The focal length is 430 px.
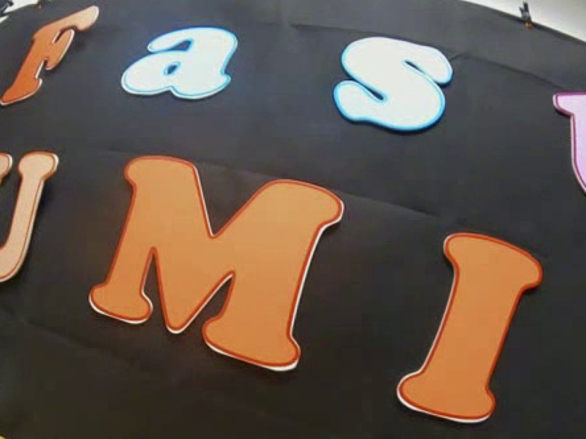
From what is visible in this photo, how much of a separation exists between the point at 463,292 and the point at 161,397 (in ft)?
1.605

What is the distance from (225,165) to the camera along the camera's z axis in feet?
2.185

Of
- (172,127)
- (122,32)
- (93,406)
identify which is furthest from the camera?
(122,32)

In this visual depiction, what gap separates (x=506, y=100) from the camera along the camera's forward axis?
0.652 metres

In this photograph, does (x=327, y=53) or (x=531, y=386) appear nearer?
(x=531, y=386)

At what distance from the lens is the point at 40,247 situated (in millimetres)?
671

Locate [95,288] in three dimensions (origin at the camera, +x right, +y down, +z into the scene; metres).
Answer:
(-0.323, 0.117, 0.631)

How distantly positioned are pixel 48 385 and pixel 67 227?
1.081 feet

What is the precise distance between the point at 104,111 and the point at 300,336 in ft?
1.965

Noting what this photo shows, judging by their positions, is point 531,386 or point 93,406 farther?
point 93,406

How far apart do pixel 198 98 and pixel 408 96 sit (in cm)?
35.6

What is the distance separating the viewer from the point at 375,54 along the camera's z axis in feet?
2.338

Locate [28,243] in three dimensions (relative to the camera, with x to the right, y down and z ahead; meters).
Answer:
(-0.482, 0.024, 0.673)

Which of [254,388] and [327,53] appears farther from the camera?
[327,53]

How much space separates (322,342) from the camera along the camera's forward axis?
0.562 m

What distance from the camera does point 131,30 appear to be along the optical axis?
2.726 ft

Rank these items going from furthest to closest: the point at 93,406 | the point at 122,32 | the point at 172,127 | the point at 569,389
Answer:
1. the point at 122,32
2. the point at 172,127
3. the point at 93,406
4. the point at 569,389

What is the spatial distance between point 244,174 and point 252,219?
0.088 m

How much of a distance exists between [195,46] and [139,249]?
19.00 inches

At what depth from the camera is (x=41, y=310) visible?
636mm

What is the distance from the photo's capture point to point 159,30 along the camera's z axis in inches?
32.10

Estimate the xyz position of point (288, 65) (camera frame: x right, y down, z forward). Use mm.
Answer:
(3, -321, 724)

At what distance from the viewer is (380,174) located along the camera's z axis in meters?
0.628
